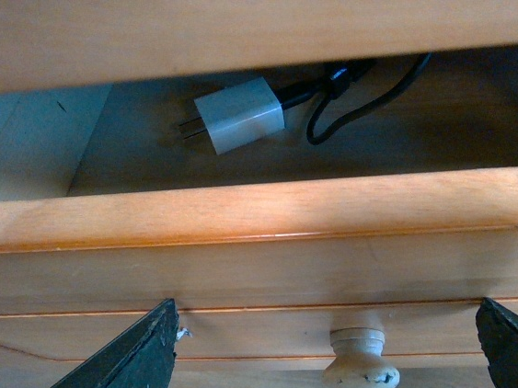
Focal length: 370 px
[request] How far up or down in the gripper frame must the TCP shift to be aligned with the partly open drawer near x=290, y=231?
[reply] 3.3 centimeters up.
[request] Checking: how far is the partly open drawer from my camera right now?
[reply] About 7.1 centimeters.
